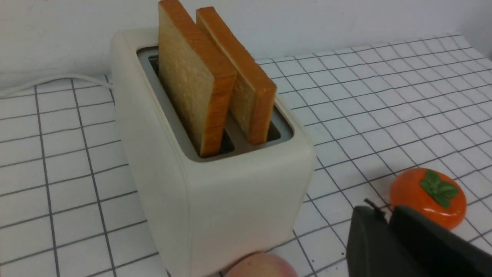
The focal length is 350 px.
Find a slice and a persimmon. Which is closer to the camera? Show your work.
Slice: pixel (255, 89), depth ≈ 25.3 cm
Persimmon: pixel (424, 189), depth ≈ 42.0 cm
Compare the depths: 25.3 < 42.0
Closer to the camera: slice
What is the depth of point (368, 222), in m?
0.102
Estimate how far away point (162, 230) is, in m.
0.308
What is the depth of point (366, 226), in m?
0.100
